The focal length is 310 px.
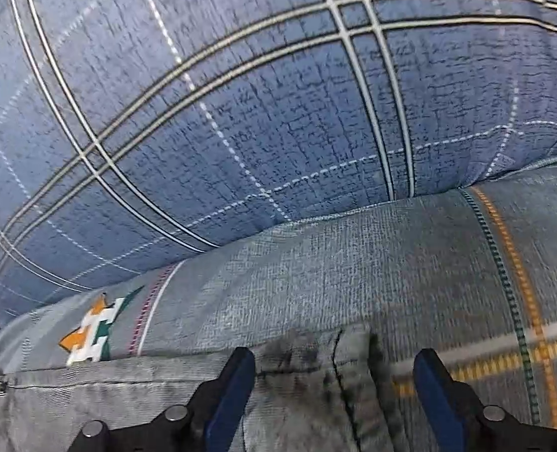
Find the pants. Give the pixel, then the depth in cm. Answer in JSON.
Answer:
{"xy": [316, 443], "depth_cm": 10.4}

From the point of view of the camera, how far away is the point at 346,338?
0.130 m

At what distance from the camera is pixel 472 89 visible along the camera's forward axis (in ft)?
0.402

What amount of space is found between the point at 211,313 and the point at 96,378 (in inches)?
4.52

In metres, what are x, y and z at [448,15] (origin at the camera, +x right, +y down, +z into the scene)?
(0.069, -0.100, 0.099)

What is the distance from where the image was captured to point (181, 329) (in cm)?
17.6

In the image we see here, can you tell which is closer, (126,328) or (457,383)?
(457,383)

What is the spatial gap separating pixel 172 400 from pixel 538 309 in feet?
0.644

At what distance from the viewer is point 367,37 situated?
0.368 feet

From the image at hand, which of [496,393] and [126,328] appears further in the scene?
[126,328]

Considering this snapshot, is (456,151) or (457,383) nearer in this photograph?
(457,383)

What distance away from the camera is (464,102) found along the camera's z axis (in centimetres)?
12.9

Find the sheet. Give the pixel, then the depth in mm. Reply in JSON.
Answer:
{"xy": [426, 269], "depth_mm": 140}

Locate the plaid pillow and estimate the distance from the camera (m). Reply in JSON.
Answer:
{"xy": [252, 94], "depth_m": 0.134}

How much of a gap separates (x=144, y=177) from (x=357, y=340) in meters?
0.145

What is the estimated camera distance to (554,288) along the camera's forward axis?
101 millimetres

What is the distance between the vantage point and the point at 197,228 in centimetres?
20.5

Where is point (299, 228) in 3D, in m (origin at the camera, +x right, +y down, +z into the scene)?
(0.014, 0.002, 0.195)

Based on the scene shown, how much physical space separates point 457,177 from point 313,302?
0.122m

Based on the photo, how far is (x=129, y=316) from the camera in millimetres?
209
